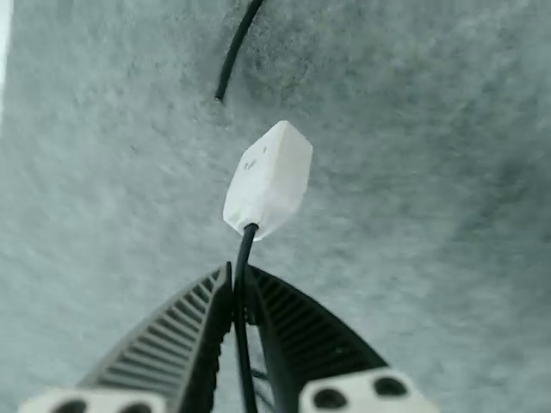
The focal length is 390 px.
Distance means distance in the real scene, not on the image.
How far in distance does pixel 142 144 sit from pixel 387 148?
0.493ft

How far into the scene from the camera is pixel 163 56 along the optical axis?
228 millimetres

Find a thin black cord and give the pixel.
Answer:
(241, 249)

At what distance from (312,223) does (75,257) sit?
0.590ft

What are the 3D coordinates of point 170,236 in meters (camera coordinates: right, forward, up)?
(-0.067, 0.270, -0.022)

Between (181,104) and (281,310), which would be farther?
(181,104)

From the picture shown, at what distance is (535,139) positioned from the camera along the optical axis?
0.19m

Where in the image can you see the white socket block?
(269, 179)

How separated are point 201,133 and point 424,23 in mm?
134

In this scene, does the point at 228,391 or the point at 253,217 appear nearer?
the point at 253,217

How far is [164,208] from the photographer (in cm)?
26.3

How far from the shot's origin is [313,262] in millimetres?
243

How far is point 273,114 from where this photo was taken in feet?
0.74

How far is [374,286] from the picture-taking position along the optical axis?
237mm

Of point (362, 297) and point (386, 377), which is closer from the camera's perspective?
point (386, 377)

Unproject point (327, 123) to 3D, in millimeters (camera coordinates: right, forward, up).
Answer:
(33, 215, 44)

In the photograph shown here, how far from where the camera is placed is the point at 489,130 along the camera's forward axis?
0.635 ft

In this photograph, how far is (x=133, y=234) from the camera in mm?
276

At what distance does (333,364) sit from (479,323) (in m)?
0.18
